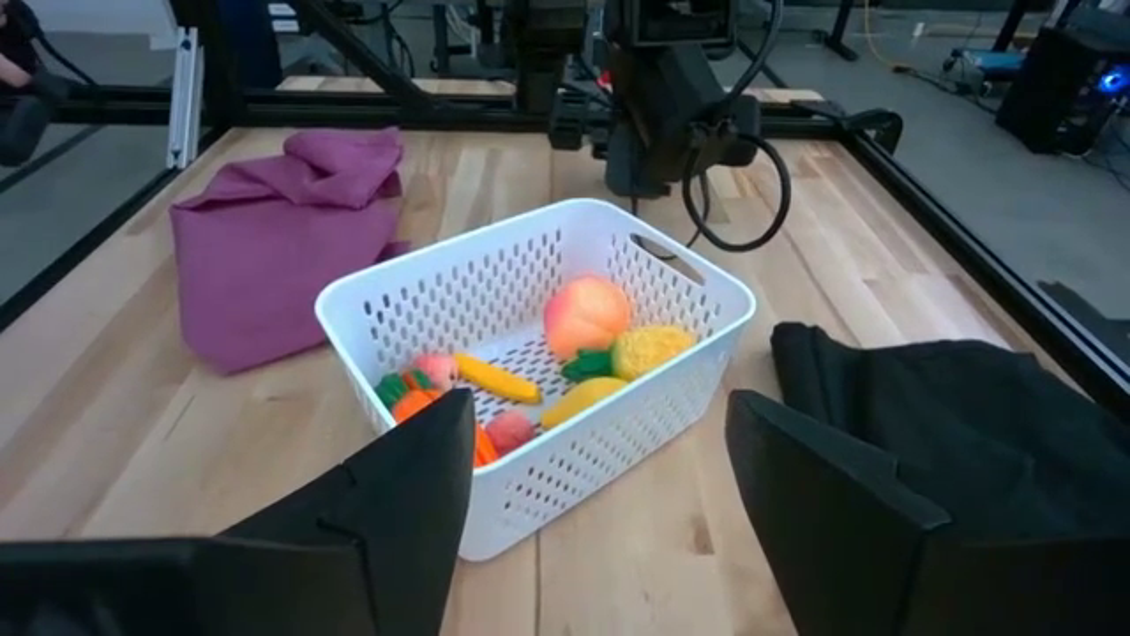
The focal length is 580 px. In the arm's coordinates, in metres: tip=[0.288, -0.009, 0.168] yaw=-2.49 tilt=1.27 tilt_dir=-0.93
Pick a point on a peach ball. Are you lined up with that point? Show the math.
Peach ball: at (587, 318)
Where the gripper would land if it went straight down: below the image
Error right in the image ≈ 0.007 m
Error up in the image ≈ 0.201 m
Image right, in the arm's axes = (cos(yaw), sin(yaw)) = (cos(-2.49), sin(-2.49)) = (-0.795, -0.606)
Image up, in the arm's axes = (-sin(yaw), cos(yaw)) = (0.606, -0.795)
Move = error right · image right + error up · image up = 0.007 · (-0.795, -0.606) + 0.201 · (0.606, -0.795) = (0.116, -0.164) m
New position = tip + move = (0.288, -0.009) + (0.116, -0.164) = (0.404, -0.173) m
Distance to move = √(0.116² + (-0.164)²) = 0.201 m
Lined up (within 0.02 m)? 0.201 ≥ 0.02, so no
